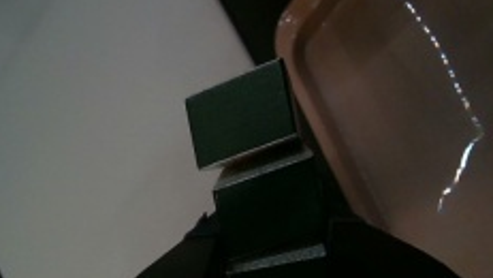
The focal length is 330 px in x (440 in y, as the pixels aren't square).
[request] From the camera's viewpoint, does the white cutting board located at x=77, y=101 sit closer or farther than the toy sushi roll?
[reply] farther
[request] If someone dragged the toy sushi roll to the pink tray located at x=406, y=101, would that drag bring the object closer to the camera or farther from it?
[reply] farther
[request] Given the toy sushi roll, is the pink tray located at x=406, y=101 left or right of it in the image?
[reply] right
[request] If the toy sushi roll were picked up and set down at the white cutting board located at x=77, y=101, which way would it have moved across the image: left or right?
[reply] left
